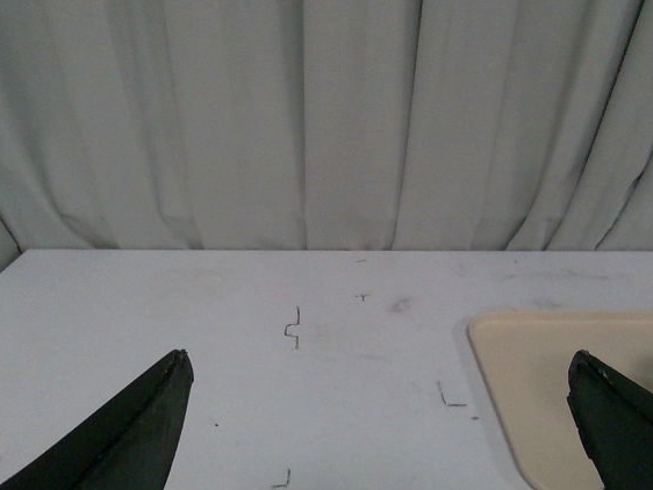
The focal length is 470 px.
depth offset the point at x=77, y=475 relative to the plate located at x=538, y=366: -387 mm
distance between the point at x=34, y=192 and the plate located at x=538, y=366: 616 mm
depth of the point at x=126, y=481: 74 mm
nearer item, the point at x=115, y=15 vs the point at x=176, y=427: the point at x=176, y=427
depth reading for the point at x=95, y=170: 552 mm
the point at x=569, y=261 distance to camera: 623 mm
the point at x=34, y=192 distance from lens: 577 mm
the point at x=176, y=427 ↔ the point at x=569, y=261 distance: 642 mm
